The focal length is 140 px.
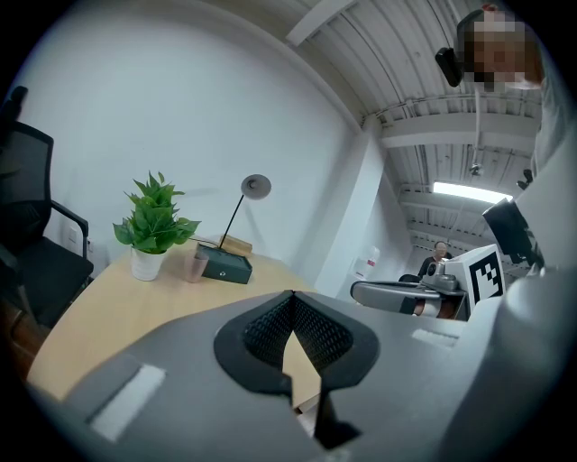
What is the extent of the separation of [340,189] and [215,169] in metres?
1.21

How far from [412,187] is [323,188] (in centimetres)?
258.4

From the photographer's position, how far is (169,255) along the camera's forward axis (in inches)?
17.12

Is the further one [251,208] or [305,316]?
[251,208]

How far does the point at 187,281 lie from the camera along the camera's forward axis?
0.36 metres

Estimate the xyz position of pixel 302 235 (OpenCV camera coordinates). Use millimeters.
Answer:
(125, 66, 1334)

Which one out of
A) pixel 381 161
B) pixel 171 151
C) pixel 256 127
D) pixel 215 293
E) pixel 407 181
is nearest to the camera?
pixel 215 293

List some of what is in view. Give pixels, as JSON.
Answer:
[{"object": "potted plant", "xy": [154, 222]}]

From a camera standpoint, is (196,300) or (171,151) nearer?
(196,300)

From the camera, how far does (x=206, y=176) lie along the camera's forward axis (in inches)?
30.96

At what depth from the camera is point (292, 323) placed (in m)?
0.10

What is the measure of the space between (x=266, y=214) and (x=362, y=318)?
1059 millimetres

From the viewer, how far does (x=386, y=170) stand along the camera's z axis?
195.1 cm

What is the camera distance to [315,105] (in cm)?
108.1

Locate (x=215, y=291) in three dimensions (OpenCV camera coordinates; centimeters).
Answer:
(-25.0, 21.2, 40.4)

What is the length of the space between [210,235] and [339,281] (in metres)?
1.38

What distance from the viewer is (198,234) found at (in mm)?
834

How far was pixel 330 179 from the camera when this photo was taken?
1.39m
